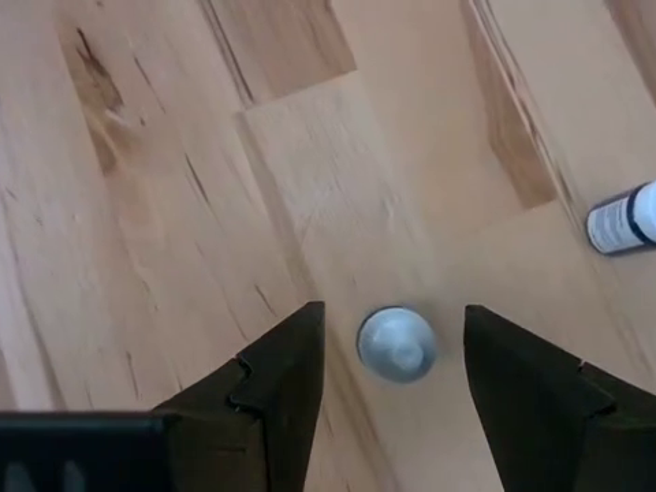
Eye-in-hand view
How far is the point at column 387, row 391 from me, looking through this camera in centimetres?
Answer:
13.1 cm
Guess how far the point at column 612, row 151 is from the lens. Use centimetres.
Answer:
13.7 cm
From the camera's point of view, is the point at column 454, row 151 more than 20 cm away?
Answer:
No
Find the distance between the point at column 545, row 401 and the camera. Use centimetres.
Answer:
6.8 cm
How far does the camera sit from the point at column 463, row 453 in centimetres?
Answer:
12.7 cm
